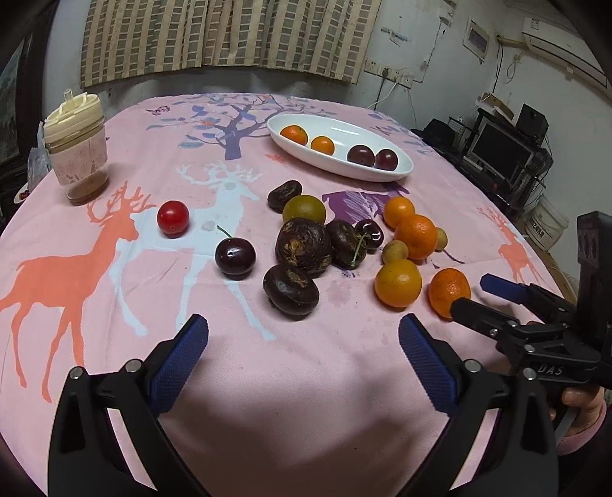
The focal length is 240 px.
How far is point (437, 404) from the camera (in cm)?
6.2
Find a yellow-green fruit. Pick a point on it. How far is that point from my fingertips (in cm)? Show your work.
Where the fingertips would meet: at (302, 313), depth ~ 13.1 cm
Yellow-green fruit: at (302, 206), depth ~ 19.8 cm
Forward = object depth - fingertip depth = 19.8 - 13.1 = 6.7 cm
Right of the fingertips ~ 0.0 cm
Down from the fingertips ~ -7.4 cm
Total distance = sqrt(forward**2 + right**2 + down**2) = sqrt(6.7**2 + 0.0**2 + (-7.4)**2) = 10.0 cm
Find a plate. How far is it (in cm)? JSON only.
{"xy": [345, 135], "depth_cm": 44.0}
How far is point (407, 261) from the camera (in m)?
0.171
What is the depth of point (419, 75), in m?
1.008
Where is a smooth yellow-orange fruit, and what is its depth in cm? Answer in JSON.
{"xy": [398, 282], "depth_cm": 15.8}
